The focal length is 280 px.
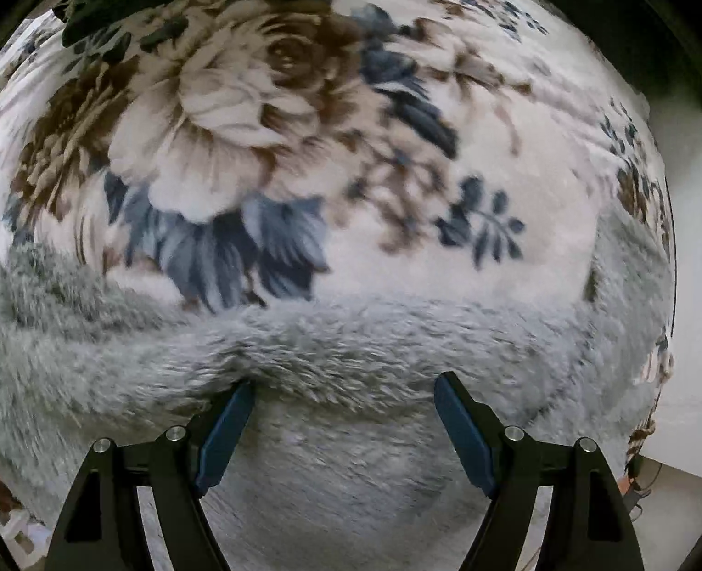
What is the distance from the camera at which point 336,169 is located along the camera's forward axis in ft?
0.458

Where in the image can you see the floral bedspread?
[277, 126]

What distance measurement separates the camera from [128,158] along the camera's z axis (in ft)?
0.409

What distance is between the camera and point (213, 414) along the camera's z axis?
0.077 meters

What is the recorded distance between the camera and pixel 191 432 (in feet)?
0.216

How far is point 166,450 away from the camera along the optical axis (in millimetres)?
55

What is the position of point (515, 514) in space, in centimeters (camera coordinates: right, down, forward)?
(3.7, 4.9, 3.8)

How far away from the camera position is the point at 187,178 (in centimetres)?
13.3

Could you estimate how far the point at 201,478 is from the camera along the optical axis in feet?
0.173

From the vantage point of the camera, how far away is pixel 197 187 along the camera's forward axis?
0.441 feet
